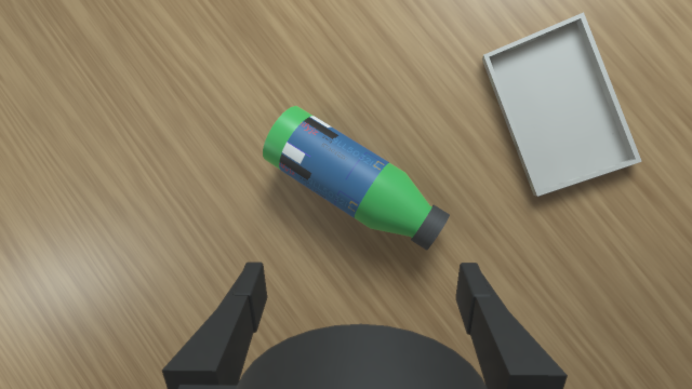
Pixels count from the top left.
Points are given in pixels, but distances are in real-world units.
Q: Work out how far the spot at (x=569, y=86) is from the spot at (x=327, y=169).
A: 7 inches
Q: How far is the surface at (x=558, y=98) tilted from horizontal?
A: 0 deg
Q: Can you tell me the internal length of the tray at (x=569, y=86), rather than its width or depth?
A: 4 inches
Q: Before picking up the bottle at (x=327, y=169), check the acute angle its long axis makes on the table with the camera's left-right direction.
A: 32 deg
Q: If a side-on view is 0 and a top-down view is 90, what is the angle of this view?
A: 77 deg
